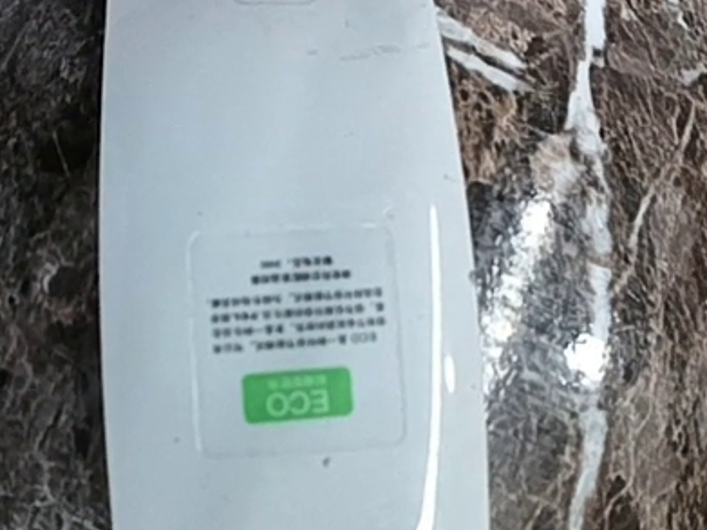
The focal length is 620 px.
[request] Checking: how far is the green sticker from my camera right now?
A. 1.0 centimetres
B. 4.0 centimetres
C. 2.0 centimetres
D. 8.2 centimetres
[reply] D. 8.2 centimetres
[request] What's the end-to-end length of the green sticker?
A. 2.7 centimetres
B. 1.4 centimetres
[reply] B. 1.4 centimetres
